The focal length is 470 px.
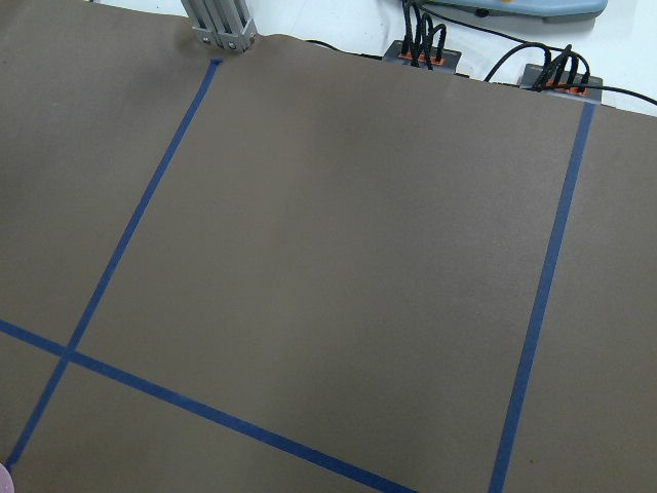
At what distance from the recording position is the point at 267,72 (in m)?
0.536

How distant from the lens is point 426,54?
57.8 centimetres

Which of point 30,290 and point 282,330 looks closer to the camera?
point 282,330

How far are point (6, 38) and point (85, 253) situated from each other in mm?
346

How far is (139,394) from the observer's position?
1.404ft

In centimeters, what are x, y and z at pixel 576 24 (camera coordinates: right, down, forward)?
(33.0, -29.4, 62.8)

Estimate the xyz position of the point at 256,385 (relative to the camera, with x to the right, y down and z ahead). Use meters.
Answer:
(-0.064, 0.124, 0.418)

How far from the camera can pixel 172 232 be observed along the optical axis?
1.578ft

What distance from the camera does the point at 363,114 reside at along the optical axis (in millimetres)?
502

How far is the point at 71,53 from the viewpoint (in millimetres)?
585

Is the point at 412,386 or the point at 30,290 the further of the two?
the point at 30,290

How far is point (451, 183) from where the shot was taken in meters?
0.463

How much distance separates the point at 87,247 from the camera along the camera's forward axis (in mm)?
488

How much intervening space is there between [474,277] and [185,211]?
0.962 feet

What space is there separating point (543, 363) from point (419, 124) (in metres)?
0.257

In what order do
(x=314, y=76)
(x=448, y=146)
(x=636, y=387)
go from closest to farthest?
(x=636, y=387)
(x=448, y=146)
(x=314, y=76)

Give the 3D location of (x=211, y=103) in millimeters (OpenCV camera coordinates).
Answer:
(-131, -159, 531)

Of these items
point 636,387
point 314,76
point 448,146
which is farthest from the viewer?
point 314,76

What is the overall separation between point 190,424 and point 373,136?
32.7cm

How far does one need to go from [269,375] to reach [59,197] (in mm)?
307

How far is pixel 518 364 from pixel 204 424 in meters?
0.274

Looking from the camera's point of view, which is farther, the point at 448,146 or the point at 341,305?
the point at 448,146

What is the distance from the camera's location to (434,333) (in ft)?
1.361
